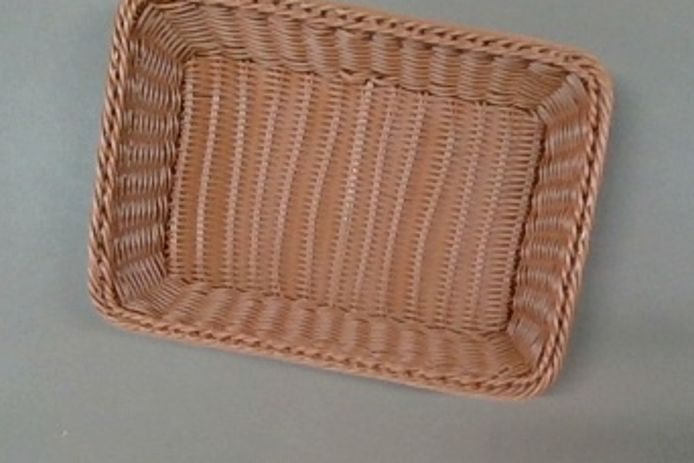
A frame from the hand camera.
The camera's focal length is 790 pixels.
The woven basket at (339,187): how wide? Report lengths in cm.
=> around 34.1 cm
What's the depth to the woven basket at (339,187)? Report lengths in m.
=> around 0.602 m
